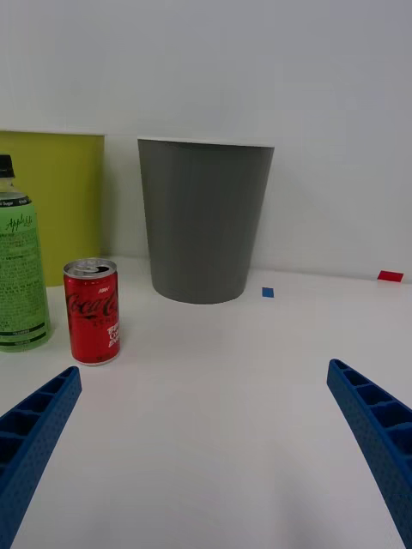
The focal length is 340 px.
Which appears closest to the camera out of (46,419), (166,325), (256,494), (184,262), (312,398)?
(46,419)

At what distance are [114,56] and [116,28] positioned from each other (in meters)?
0.038

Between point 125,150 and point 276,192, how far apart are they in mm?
285

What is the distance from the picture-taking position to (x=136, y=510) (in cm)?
22.4

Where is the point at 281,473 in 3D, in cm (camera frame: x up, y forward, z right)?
(-15.3, 25.7, 5.9)

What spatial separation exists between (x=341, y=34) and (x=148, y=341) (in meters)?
0.537

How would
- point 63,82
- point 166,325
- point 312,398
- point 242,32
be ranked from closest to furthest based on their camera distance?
point 312,398 → point 166,325 → point 242,32 → point 63,82

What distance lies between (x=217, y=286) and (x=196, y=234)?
9.0cm

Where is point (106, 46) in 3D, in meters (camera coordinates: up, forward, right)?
(0.374, 0.545, -0.162)

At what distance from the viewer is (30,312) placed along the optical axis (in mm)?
364

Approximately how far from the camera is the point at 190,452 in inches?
10.63

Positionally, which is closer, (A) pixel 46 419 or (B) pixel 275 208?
(A) pixel 46 419

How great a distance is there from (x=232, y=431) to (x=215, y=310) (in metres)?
0.222

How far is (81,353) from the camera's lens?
1.154 feet

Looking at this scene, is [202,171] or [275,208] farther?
[275,208]

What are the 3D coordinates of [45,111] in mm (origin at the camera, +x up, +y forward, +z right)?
(292, 591, -283)

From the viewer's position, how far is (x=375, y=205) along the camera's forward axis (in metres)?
0.606

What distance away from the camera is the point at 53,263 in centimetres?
52.4

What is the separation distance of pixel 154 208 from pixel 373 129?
39.2 cm

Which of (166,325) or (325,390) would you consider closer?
(325,390)

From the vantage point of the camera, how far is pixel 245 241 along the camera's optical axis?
501 millimetres

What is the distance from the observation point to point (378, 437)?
98 millimetres

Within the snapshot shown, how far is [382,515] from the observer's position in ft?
0.765
